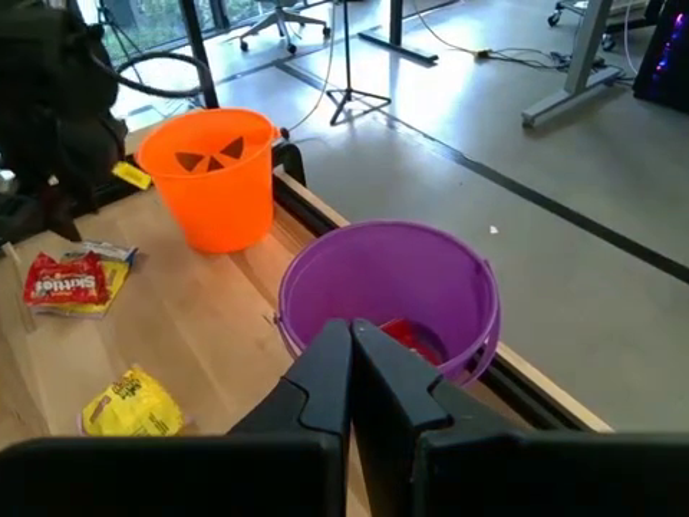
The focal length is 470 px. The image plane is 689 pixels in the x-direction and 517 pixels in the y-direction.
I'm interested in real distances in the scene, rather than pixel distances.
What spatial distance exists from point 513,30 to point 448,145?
1.621 meters

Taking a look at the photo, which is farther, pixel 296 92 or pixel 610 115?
pixel 296 92

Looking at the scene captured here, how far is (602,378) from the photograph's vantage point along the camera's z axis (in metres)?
1.350

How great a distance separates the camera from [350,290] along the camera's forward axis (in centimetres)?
37.8

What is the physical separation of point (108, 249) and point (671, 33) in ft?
9.295

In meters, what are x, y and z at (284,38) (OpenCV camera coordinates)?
(-0.446, -1.630, 3.410)

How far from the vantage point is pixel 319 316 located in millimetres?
358

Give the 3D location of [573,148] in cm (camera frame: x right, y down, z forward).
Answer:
(105.3, -50.8, 223.1)

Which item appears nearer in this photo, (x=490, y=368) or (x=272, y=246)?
(x=490, y=368)

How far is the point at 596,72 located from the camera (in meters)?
2.719

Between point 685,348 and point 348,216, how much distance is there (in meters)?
1.193

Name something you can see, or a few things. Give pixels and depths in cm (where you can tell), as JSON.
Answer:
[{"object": "purple cup", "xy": [386, 287], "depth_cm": 38.9}, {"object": "black rail", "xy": [516, 376], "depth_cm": 38.0}, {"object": "red packet", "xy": [416, 341]}]

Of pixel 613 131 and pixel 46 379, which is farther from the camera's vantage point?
pixel 613 131

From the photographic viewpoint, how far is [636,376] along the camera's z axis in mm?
1350

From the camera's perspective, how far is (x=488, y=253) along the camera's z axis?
174.4 centimetres

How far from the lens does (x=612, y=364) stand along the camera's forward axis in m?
1.384

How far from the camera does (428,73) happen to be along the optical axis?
9.675 feet

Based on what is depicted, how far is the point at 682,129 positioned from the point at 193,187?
2563 mm
